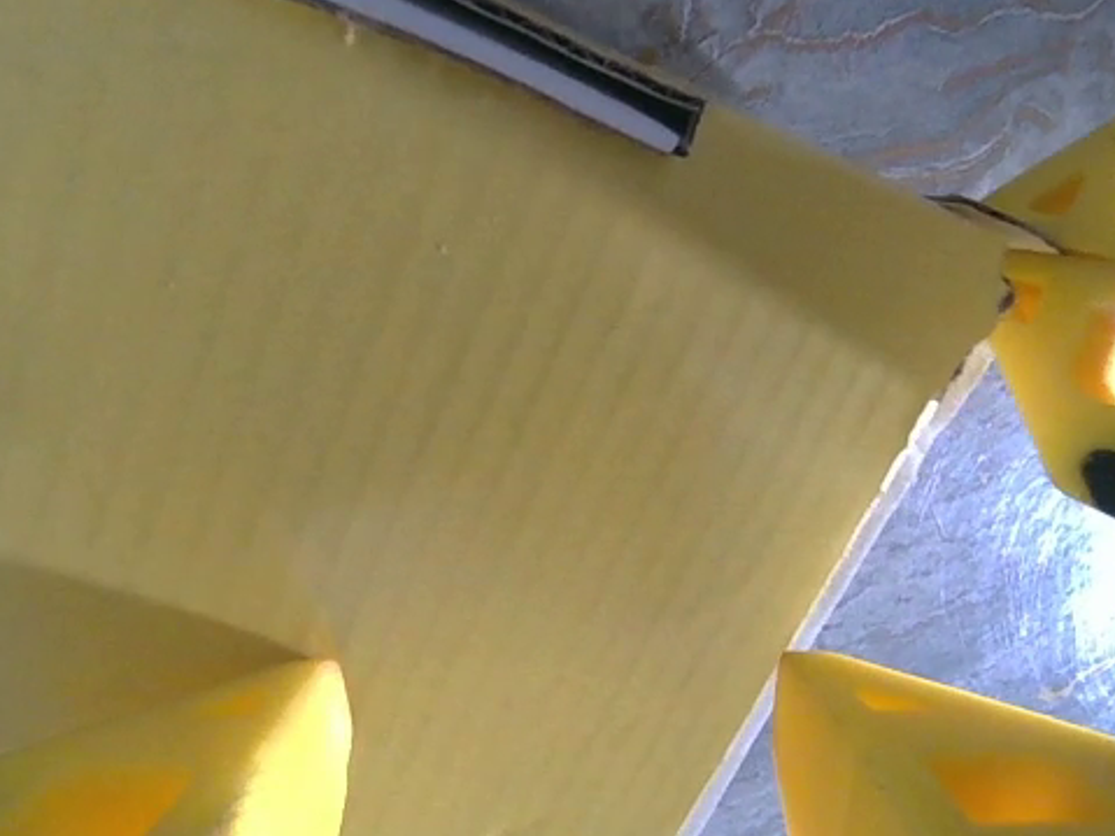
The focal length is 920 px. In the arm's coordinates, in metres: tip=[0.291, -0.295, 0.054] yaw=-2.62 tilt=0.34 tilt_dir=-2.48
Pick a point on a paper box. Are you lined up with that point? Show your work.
Paper box: at (368, 315)
Spot straight below the gripper: (546, 688)
Offset right in the picture ≈ -0.015 m
Offset up in the picture ≈ 0.042 m
Picture right, in the arm's axes = (cos(yaw), sin(yaw)) = (cos(-2.62), sin(-2.62)) = (-0.867, -0.498)
Picture up, in the arm's axes = (-sin(yaw), cos(yaw)) = (0.498, -0.867)
Move = offset right * picture right + offset up * picture up = -0.015 * (-0.867, -0.498) + 0.042 * (0.498, -0.867) = (0.034, -0.029) m
New position = tip + move = (0.291, -0.295) + (0.034, -0.029) = (0.325, -0.324) m
Distance to move = sqrt(0.034^2 + (-0.029)^2) = 0.045 m
Lined up (within 0.02 m)? 0.045 >= 0.02, so no
